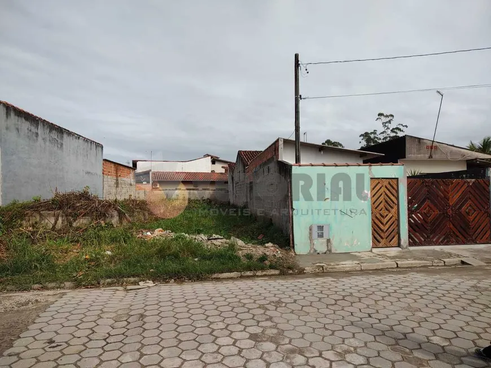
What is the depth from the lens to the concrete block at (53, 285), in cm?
510.5
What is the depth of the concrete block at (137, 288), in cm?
511.5
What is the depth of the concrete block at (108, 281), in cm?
530.1
